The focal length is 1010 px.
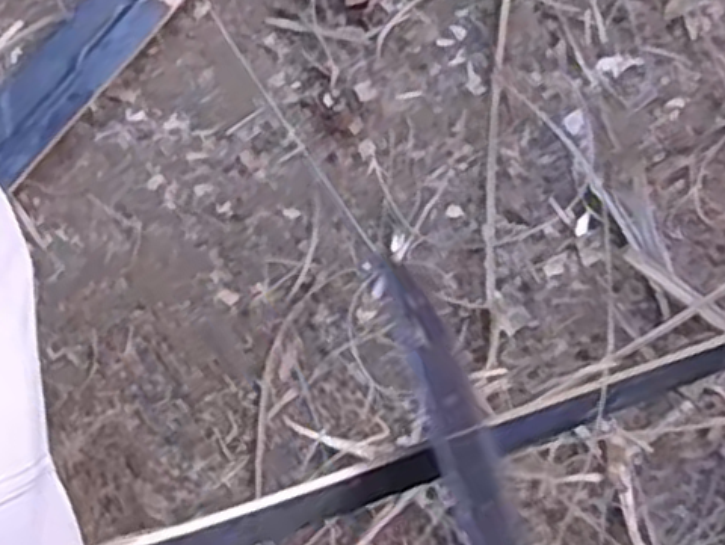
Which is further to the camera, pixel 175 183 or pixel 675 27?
pixel 675 27

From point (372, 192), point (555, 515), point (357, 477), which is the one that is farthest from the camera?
point (372, 192)

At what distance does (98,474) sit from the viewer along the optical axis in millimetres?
645

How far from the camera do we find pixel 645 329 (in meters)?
0.720

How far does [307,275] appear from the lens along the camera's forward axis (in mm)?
708

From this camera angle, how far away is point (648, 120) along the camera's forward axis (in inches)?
30.53

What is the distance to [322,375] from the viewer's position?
0.688 metres

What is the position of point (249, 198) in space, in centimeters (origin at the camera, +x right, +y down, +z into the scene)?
(-8.3, -5.4, 72.8)

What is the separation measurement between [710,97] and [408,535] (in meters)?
0.399

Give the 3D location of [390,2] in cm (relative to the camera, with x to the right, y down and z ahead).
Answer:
(2.0, -20.8, 78.9)

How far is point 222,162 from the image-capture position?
2.411 feet

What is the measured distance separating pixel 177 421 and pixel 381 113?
273mm

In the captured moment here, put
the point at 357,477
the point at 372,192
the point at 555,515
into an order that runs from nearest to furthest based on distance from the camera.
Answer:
the point at 357,477
the point at 555,515
the point at 372,192

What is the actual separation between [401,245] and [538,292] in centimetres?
10.1

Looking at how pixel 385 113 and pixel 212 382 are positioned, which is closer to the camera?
pixel 212 382

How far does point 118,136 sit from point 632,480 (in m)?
0.430

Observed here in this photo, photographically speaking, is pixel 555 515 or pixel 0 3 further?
pixel 0 3

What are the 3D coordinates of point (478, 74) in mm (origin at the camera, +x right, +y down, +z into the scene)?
(84, -148, 776)

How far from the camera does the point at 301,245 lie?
28.24 inches

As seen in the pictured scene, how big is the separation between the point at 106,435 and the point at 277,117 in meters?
0.267

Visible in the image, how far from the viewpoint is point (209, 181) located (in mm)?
729

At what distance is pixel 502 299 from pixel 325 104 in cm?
19.6

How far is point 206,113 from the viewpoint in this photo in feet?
2.447
